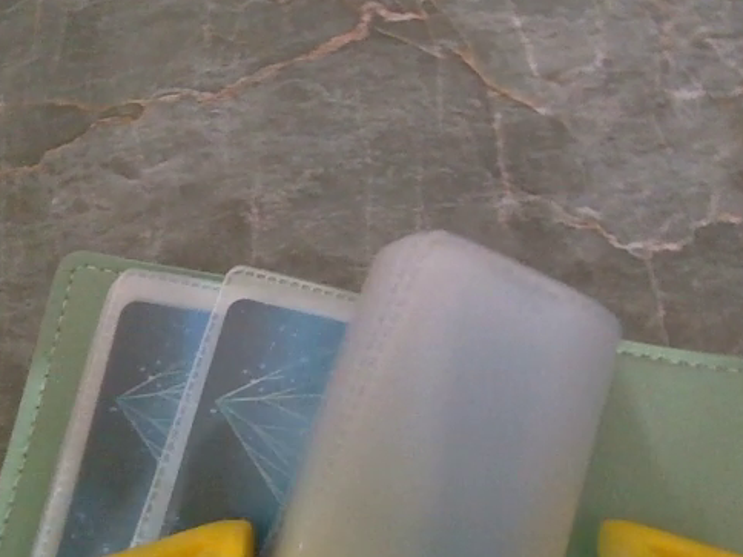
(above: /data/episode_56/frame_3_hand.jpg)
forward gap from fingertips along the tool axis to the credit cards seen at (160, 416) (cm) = 2.6
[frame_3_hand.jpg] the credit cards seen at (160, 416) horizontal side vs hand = left
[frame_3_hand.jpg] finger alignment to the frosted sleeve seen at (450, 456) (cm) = 0.3 to the right; 2.3 up
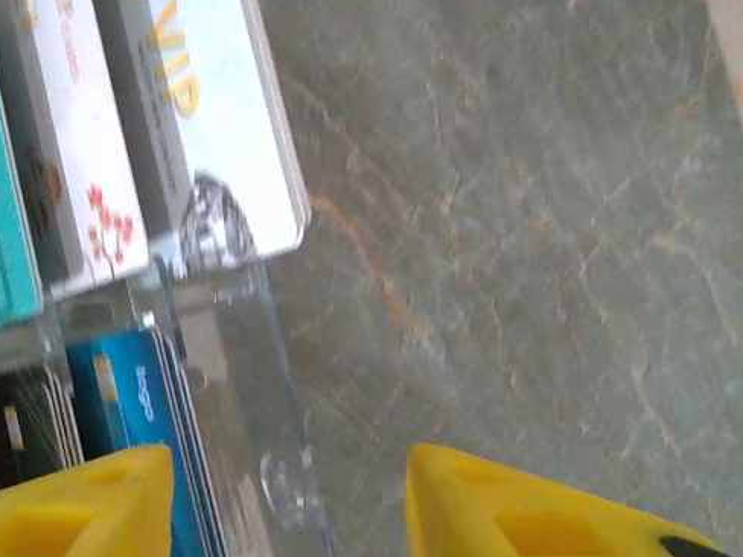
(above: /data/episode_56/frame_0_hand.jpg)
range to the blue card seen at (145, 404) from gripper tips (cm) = 5.3
